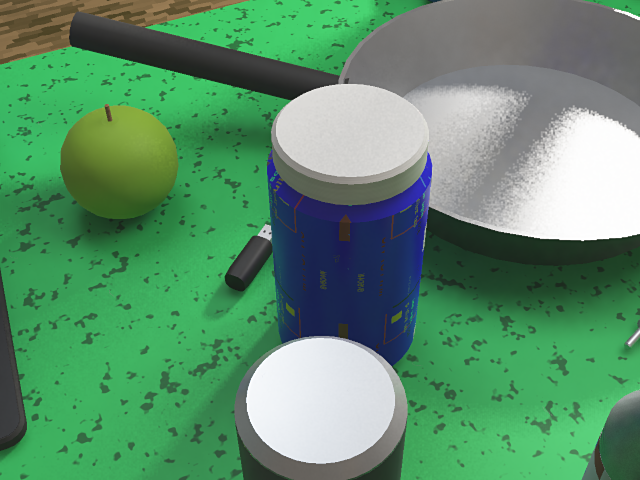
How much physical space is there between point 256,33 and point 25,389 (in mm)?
333

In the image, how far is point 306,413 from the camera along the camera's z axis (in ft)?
0.842

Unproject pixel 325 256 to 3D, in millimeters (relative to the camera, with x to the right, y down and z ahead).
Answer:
(2, 7, 359)

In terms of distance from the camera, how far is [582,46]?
0.592 metres

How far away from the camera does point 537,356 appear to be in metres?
0.435

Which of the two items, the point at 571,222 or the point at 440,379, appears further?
the point at 571,222

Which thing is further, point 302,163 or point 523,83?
point 523,83

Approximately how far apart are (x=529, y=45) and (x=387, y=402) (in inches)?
16.15

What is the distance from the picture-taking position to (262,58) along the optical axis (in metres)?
0.528

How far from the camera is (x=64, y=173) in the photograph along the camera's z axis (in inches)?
18.85

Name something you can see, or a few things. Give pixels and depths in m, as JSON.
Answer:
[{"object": "pan", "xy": [487, 108], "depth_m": 0.572}]

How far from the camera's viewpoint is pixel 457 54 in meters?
0.600

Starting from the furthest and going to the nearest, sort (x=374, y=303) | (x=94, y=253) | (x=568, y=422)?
(x=94, y=253)
(x=568, y=422)
(x=374, y=303)

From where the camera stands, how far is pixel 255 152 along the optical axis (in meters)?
0.549

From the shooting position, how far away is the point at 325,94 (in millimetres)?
369

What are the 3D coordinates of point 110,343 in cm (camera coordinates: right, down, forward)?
(-10.8, 5.3, 44.4)

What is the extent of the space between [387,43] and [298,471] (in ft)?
1.256

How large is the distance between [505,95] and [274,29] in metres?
0.184
